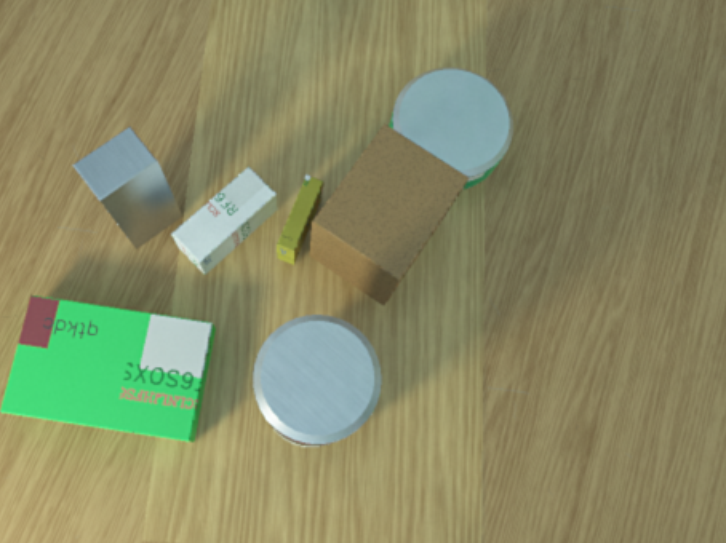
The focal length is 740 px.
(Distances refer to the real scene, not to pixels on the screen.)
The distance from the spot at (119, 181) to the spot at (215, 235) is 83 millimeters.
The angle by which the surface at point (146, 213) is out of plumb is 0°.
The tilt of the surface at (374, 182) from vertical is 90°.
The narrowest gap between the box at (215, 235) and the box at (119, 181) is 16 millimeters.
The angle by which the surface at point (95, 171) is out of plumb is 90°.
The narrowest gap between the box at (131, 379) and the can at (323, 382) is 39 millimeters.
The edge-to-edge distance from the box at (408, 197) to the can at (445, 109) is 9 millimeters.
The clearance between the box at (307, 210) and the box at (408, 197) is 7 millimeters.
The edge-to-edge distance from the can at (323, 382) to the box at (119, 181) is 123 millimeters.
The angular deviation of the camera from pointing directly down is 15°.
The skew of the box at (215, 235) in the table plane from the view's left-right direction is 45°.
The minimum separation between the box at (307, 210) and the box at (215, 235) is 14 millimeters.
